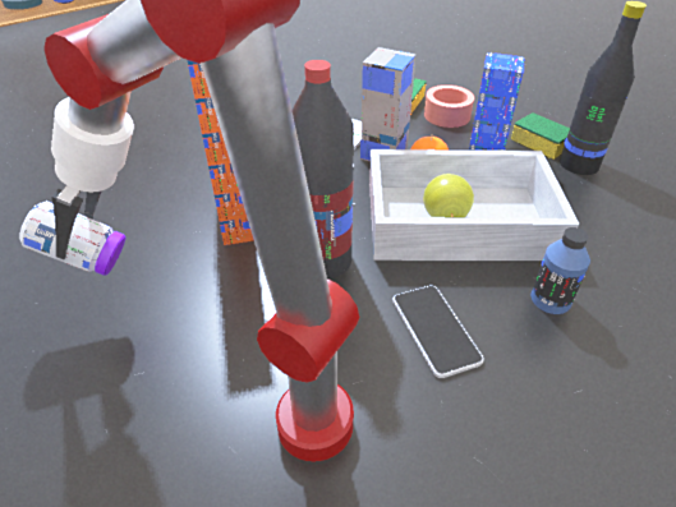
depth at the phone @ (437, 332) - 0.70 m.
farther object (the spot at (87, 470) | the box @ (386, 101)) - The box @ (386, 101).
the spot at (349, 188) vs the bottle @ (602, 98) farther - The bottle @ (602, 98).
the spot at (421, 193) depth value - 0.94 m.
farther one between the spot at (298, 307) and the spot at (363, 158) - The spot at (363, 158).
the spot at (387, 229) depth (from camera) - 0.77 m.
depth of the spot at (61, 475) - 0.58 m.
